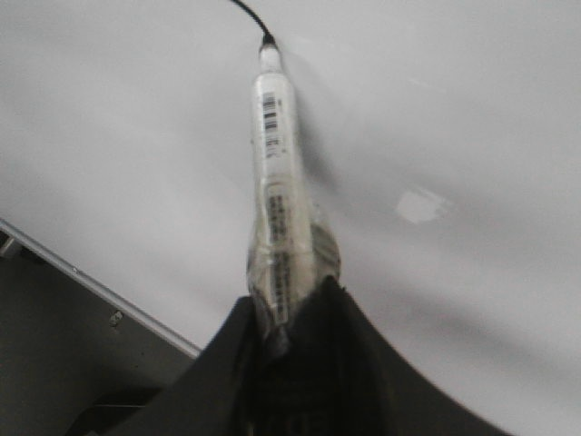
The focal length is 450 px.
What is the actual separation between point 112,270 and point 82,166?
95 mm

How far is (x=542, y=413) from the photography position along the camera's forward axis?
0.590 ft

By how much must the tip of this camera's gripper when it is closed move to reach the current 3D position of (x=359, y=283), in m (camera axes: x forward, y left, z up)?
(0.084, -0.029, -0.002)

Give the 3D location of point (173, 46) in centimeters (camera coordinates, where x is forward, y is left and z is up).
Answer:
(18.8, 4.8, 6.7)

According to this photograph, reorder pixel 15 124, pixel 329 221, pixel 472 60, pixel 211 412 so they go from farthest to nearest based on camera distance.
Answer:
pixel 15 124 → pixel 329 221 → pixel 472 60 → pixel 211 412

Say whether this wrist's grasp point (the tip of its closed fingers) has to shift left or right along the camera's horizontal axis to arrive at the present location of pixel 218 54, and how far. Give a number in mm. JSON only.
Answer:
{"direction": "left", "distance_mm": 30}

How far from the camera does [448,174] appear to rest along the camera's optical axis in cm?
15.3

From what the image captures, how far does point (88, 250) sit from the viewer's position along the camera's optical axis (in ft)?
1.108

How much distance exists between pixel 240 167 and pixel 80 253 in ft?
0.694

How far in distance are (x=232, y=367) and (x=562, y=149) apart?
0.112 meters

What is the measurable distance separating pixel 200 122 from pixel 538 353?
0.165m

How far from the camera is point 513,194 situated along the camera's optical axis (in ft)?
0.474

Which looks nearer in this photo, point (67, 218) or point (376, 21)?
point (376, 21)

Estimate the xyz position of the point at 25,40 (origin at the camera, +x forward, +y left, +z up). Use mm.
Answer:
(240, 139, 89)

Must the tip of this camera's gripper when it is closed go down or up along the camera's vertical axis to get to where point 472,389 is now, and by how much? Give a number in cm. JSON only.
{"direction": "down", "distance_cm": 4.6}

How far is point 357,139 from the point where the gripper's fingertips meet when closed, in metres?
0.078

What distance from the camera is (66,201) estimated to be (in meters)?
0.312

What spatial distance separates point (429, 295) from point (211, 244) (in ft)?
0.392

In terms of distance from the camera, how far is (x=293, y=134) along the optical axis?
129 mm

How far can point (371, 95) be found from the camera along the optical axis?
15.3 cm

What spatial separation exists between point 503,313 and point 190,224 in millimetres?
158

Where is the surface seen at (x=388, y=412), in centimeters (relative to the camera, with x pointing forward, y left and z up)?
(6.5, -1.4, -3.0)

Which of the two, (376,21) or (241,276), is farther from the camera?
(241,276)

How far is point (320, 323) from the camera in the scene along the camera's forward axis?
0.322ft

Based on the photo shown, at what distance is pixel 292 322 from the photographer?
0.098 metres

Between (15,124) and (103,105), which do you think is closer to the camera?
(103,105)

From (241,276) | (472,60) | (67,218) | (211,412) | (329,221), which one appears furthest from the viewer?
(67,218)
